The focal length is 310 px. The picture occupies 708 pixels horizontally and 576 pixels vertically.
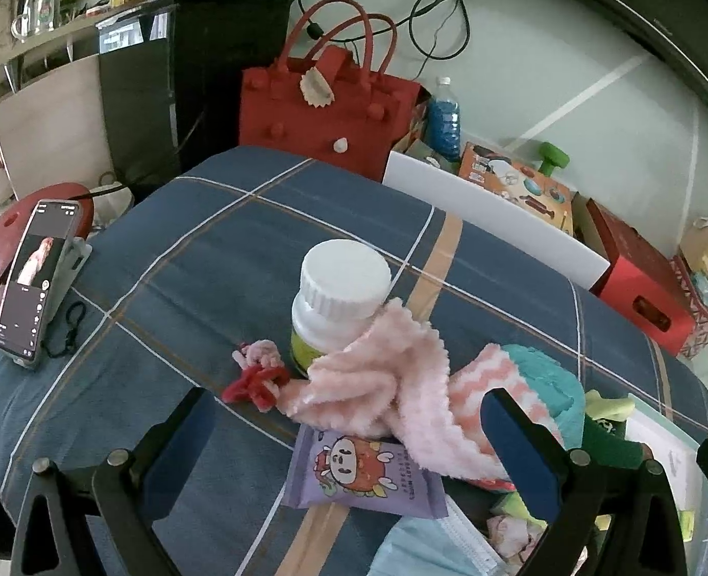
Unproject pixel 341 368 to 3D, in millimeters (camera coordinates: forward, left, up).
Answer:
(184, 8, -48)

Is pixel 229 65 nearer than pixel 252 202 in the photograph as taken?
No

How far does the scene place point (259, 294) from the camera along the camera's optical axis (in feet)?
0.88

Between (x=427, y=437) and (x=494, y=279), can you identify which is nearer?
(x=427, y=437)

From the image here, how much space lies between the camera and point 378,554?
0.446 ft

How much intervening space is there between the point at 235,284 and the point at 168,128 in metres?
0.40

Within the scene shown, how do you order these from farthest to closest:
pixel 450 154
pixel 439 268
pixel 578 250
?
1. pixel 450 154
2. pixel 578 250
3. pixel 439 268

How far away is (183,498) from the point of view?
0.15 meters

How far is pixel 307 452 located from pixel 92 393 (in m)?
0.17

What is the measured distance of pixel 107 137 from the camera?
1.775 ft

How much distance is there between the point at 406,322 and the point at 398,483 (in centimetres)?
10.0

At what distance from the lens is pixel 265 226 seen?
0.32 metres

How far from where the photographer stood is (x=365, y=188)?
418 mm

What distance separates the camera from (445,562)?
128mm

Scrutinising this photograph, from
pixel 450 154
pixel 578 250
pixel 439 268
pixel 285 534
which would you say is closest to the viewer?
pixel 285 534

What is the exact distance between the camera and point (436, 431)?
0.476 feet

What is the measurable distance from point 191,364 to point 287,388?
0.260 ft

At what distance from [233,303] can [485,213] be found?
1.216 ft

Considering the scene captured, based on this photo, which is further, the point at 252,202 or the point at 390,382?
the point at 252,202

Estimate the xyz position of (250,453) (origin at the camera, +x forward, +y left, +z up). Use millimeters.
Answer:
(182, 69, -110)

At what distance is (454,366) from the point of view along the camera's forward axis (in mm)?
257

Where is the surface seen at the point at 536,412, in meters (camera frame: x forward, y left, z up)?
(0.133, -0.095, -0.063)

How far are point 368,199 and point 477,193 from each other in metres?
0.17
